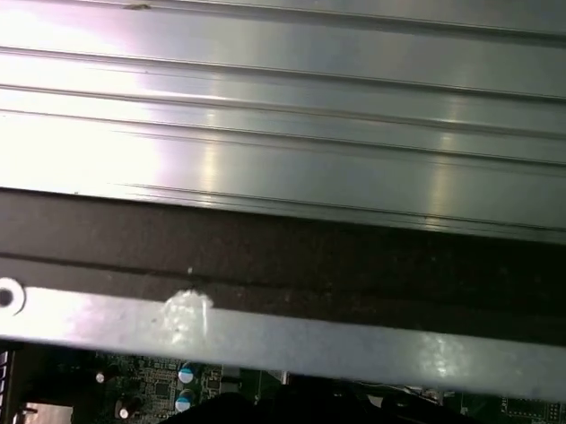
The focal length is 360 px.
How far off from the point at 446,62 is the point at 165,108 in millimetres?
173

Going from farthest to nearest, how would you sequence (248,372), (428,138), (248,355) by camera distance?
1. (428,138)
2. (248,372)
3. (248,355)

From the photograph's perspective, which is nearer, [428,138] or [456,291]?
[456,291]

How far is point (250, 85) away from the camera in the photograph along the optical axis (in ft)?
0.723

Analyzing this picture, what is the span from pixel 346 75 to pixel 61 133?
178 millimetres

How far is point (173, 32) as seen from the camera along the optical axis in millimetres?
218

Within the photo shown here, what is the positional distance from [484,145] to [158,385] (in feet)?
0.750

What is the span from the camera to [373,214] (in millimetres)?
213

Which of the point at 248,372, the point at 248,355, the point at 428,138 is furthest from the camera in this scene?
the point at 428,138

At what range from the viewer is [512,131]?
0.208 m

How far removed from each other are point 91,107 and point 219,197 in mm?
97

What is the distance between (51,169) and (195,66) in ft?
0.358

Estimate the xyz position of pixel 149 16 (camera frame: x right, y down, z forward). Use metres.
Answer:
(-0.082, -0.120, 0.217)

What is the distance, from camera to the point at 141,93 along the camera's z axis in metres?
0.221

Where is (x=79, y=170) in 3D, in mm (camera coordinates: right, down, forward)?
(-125, -25, 217)

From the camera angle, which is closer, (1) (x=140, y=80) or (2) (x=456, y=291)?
(2) (x=456, y=291)

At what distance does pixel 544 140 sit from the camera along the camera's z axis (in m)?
0.204

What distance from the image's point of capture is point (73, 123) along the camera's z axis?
21.7 cm

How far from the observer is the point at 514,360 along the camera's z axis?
41mm

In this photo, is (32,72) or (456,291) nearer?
(456,291)

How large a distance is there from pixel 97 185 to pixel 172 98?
0.233 feet

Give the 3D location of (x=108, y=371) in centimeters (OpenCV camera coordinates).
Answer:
(-9.1, 8.3, 18.2)

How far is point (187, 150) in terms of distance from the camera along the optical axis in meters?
0.217
